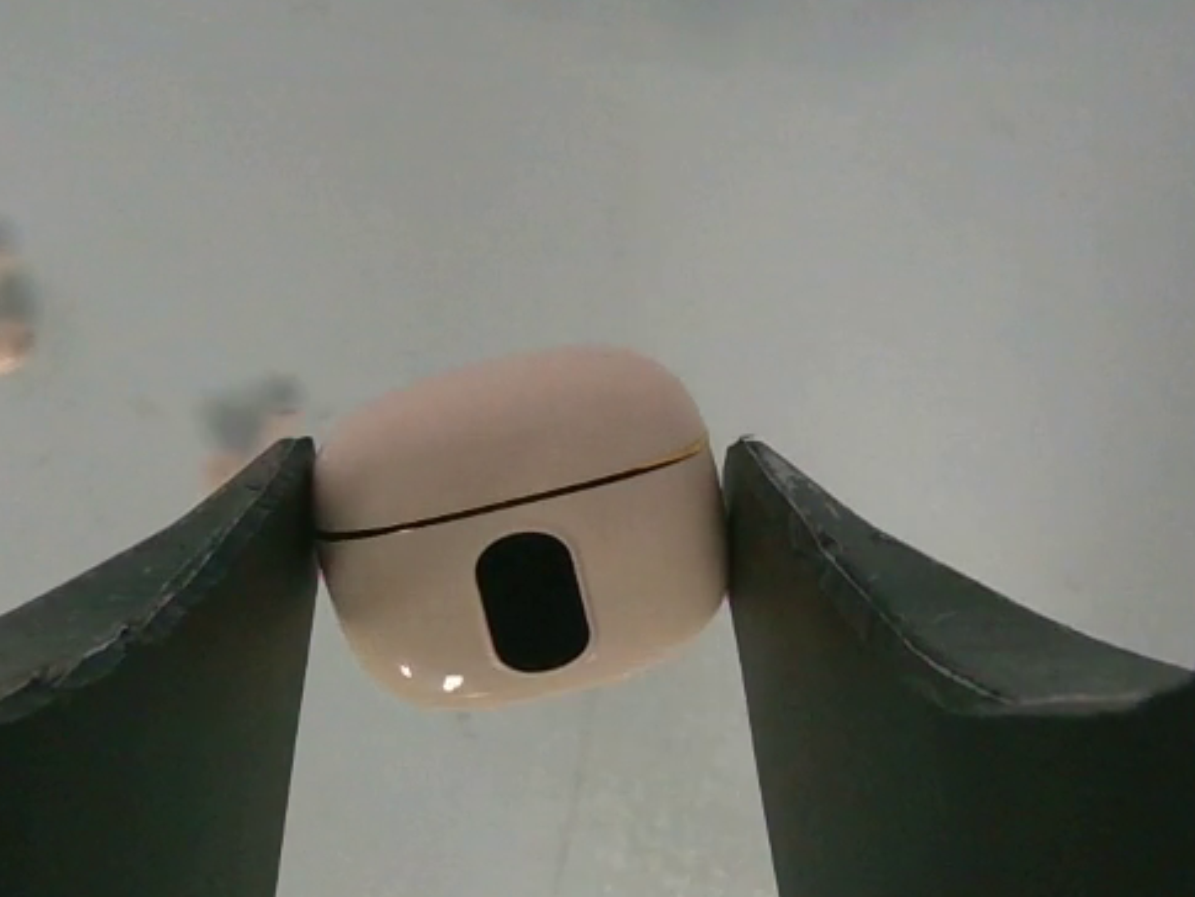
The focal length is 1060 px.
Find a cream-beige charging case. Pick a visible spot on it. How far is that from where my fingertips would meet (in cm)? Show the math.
Where the fingertips would meet: at (527, 464), depth: about 14.9 cm
Cream-beige charging case: at (518, 503), depth: about 12.6 cm
Forward = object depth - fingertip depth = 12.6 - 14.9 = -2.3 cm
Right of the fingertips: about -0.1 cm
Down from the fingertips: about 0.2 cm
Straight-line distance = sqrt(forward^2 + right^2 + down^2) = sqrt((-2.3)^2 + (-0.1)^2 + 0.2^2) = 2.3 cm
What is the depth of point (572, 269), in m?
0.213
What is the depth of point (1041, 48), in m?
0.176
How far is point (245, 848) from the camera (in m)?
0.102
